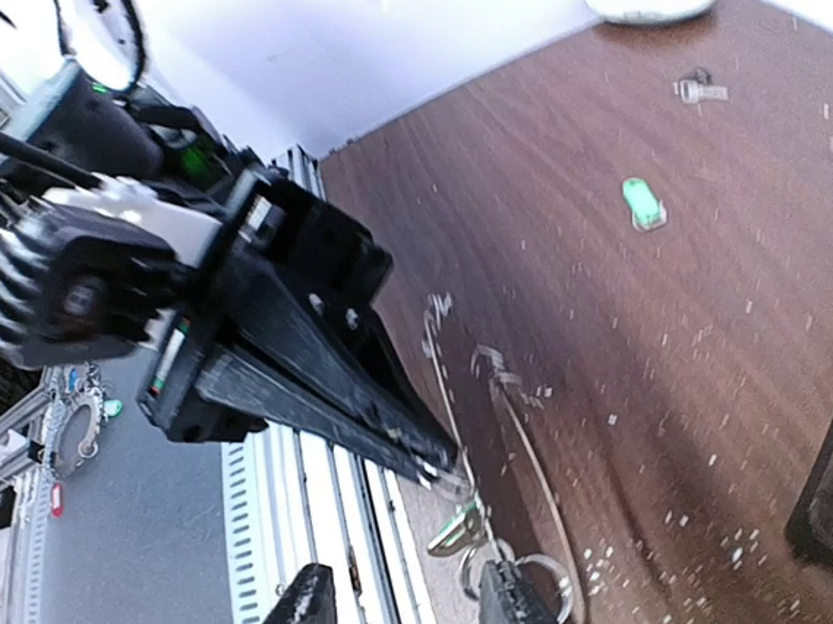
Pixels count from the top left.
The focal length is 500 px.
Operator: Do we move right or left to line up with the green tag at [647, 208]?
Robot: right
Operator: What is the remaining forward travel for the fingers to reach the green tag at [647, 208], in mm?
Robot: Approx. 319 millimetres.
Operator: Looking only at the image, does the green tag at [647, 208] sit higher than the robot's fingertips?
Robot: Yes.
